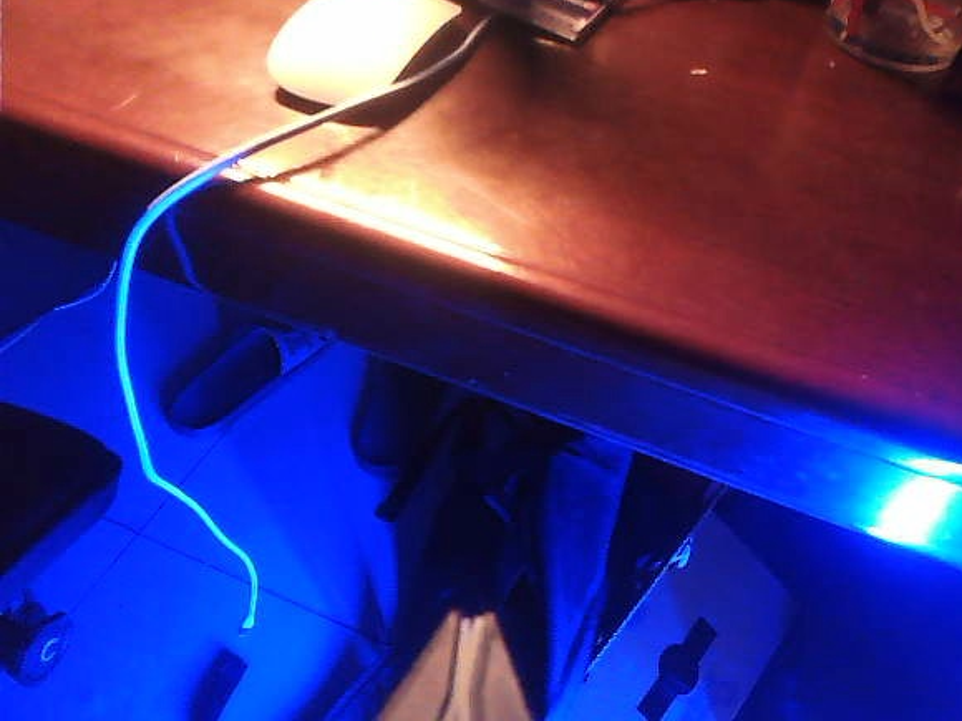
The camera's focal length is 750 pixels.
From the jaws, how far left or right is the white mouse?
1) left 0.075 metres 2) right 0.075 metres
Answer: 1
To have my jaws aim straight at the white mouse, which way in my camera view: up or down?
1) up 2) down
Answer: 1
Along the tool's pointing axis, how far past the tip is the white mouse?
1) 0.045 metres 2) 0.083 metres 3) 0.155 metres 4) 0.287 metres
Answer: 4
